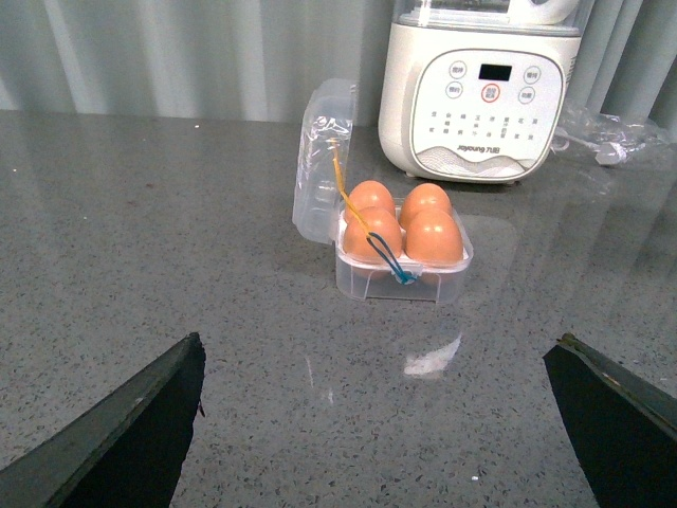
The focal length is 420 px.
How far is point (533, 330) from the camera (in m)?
0.293
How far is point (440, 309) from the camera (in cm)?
30.7
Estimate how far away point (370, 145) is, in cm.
63.4
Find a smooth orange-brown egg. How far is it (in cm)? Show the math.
Position in the image: (426, 195)
Edge pixels: (401, 211), (446, 196)
Apparent size = sqrt((446 - 401)**2 + (211 - 196)**2) = 47 px
Real size ~ 3.8 cm
Depth = focal length * real size / apparent size = 420 * 3.8 / 47 = 34.0 cm
